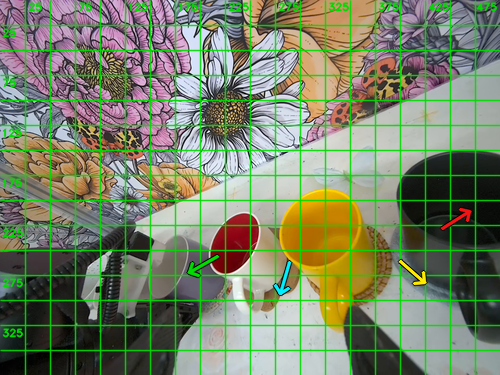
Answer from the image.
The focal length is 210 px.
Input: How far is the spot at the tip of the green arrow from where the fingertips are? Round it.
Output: 22 centimetres
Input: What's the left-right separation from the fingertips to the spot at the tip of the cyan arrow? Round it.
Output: right 3 centimetres
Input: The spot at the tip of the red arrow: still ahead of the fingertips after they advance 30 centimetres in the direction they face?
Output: no
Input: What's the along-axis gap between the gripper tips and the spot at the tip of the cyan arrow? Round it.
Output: 15 centimetres
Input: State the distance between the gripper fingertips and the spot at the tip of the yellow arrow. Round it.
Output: 21 centimetres
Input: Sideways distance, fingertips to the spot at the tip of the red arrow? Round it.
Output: right 21 centimetres
